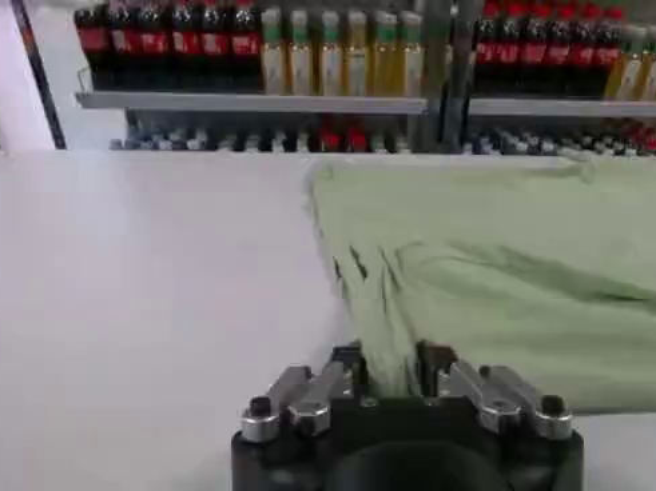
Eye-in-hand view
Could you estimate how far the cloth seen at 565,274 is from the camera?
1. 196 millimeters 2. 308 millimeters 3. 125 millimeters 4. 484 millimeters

2.

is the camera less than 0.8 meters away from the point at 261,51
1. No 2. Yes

1.

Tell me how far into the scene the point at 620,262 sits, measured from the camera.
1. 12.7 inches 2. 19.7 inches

1.

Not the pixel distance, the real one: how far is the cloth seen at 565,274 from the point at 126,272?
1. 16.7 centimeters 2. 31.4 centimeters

2.

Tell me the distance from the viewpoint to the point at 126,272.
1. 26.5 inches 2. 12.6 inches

2.

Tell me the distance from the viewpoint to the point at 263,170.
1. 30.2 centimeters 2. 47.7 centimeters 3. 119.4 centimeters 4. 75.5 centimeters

2.

